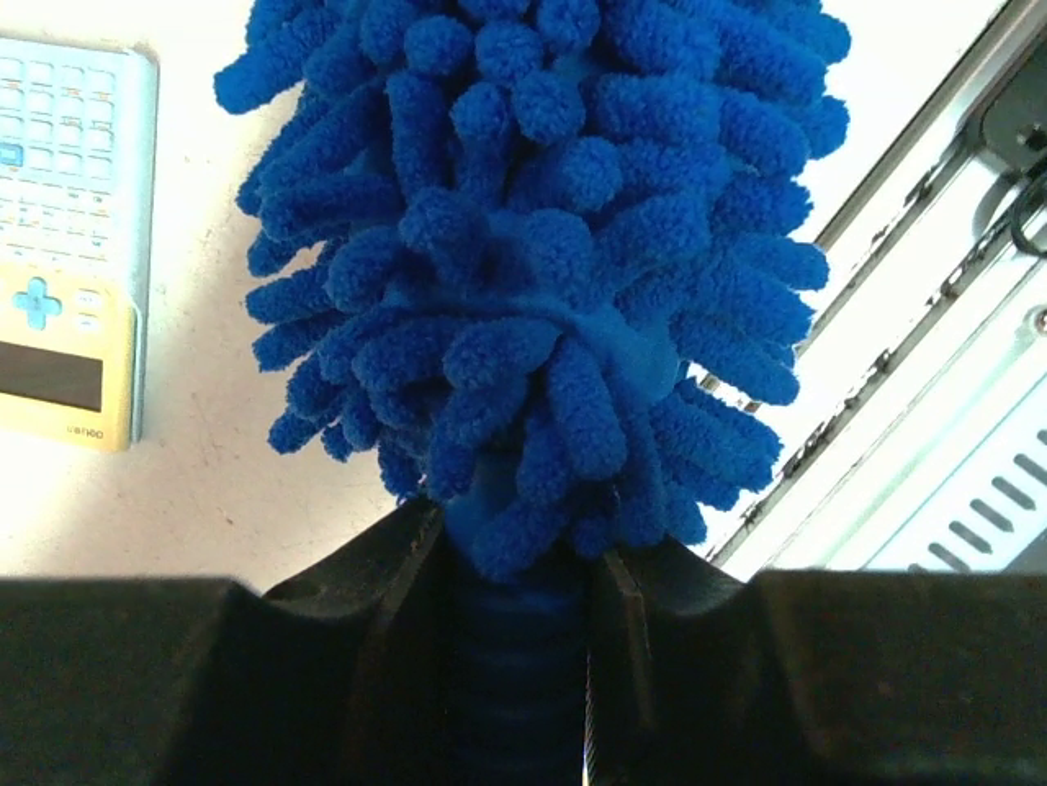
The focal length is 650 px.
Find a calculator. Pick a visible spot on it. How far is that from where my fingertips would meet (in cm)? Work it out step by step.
Where the fingertips would meet: pixel (516, 469), depth ≈ 14.9 cm
Calculator: pixel (77, 107), depth ≈ 24.7 cm
Forward = object depth − fingertip depth = 24.7 − 14.9 = 9.8 cm
Right of the fingertips ≈ -17.1 cm
Down from the fingertips ≈ -12.8 cm
Total distance = √(forward² + right² + down²) = √(9.8² + (-17.1)² + (-12.8)²) = 23.5 cm
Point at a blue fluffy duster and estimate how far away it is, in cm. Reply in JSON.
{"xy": [547, 192], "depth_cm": 8.9}
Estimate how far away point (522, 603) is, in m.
0.098
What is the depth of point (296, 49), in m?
0.102
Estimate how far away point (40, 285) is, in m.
0.261
